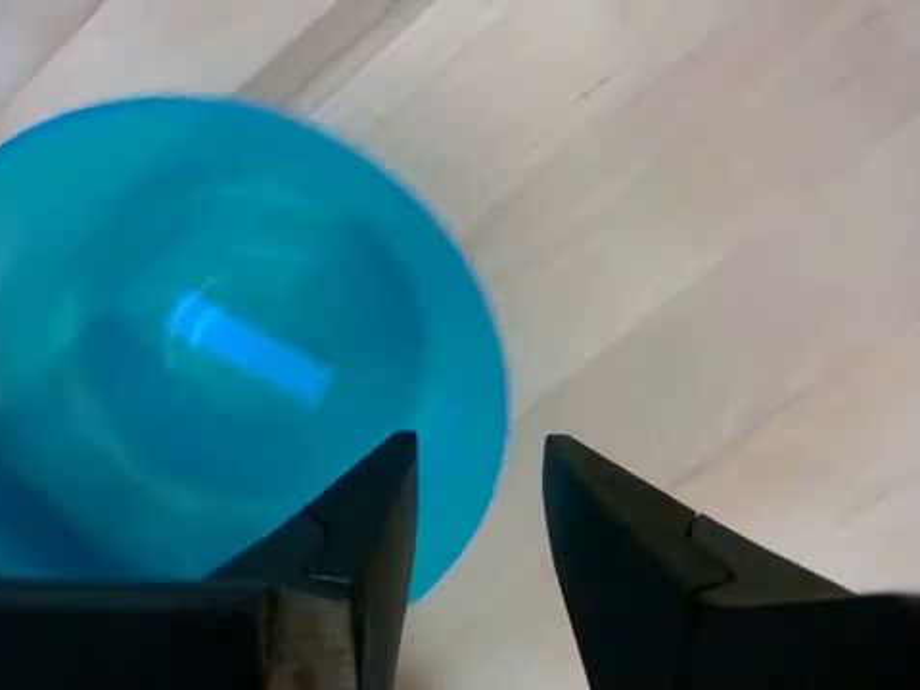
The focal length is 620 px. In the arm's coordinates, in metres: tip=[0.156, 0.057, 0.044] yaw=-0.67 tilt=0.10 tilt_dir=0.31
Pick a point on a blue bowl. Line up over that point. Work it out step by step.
Blue bowl: at (192, 309)
Spot straight below the gripper: (447, 366)
Gap right in the picture ≈ -0.066 m
Gap up in the picture ≈ 0.017 m
Picture right, in the arm's axes = (cos(yaw), sin(yaw)) = (cos(-0.67), sin(-0.67)) = (0.784, -0.621)
Picture up, in the arm's axes = (-sin(yaw), cos(yaw)) = (0.621, 0.784)
Move = gap right × picture right + gap up × picture up = -0.066 × (0.784, -0.621) + 0.017 × (0.621, 0.784) = (-0.041, 0.054) m
New position = tip + move = (0.156, 0.057) + (-0.041, 0.054) = (0.115, 0.111) m
Distance to move = √((-0.041)² + 0.054²) = 0.068 m
Lined up to begin with (within 0.02 m)? 0.068 ≥ 0.02, so no
